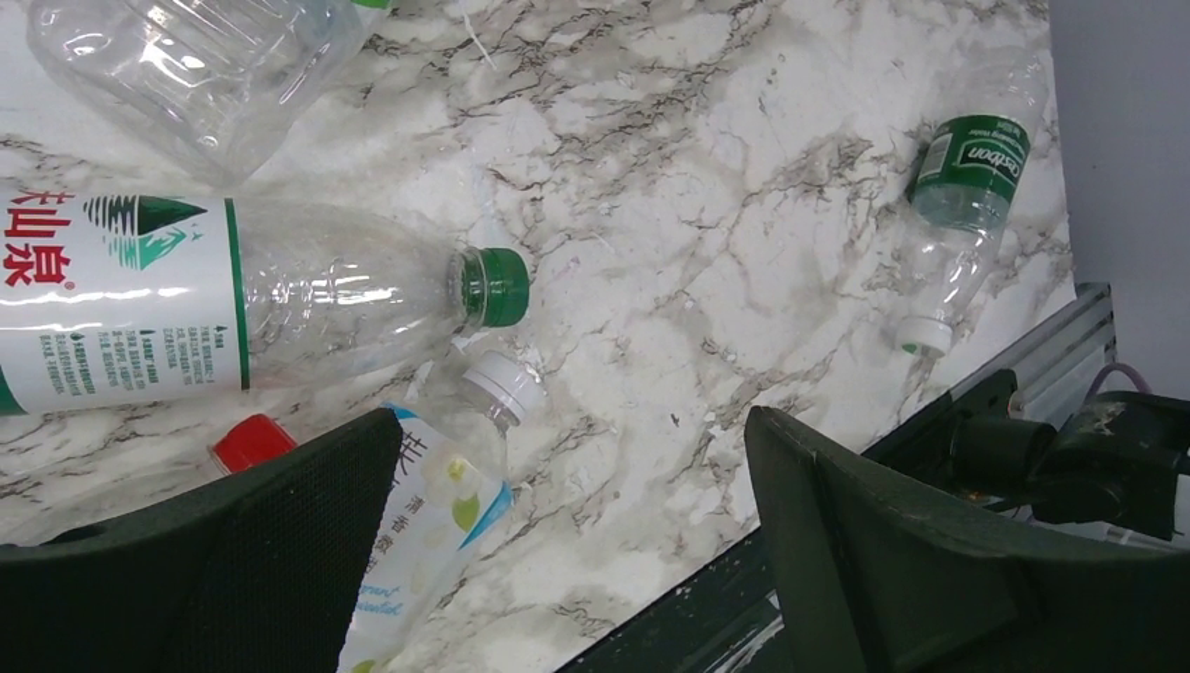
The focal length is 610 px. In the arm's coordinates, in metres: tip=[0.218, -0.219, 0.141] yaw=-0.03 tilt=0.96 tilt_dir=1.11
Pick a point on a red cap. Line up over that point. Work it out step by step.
Red cap: at (258, 440)
Going straight down, the gripper lands at: (420, 375)
Gap right in the picture ~ -0.064 m
Gap up in the picture ~ -0.015 m
Picture right, in the arm's axes = (cos(yaw), sin(yaw)) = (cos(-0.03), sin(-0.03)) = (1.000, -0.030)
Picture up, in the arm's axes = (-sin(yaw), cos(yaw)) = (0.030, 1.000)
Move = gap right * picture right + gap up * picture up = -0.064 * (1.000, -0.030) + (-0.015) * (0.030, 1.000) = (-0.064, -0.013) m
New position = tip + move = (0.218, -0.219) + (-0.064, -0.013) = (0.154, -0.232) m
Distance to move = sqrt((-0.064)**2 + (-0.013)**2) = 0.065 m
Lined up before moving (within 0.02 m)? 0.065 >= 0.02, so no
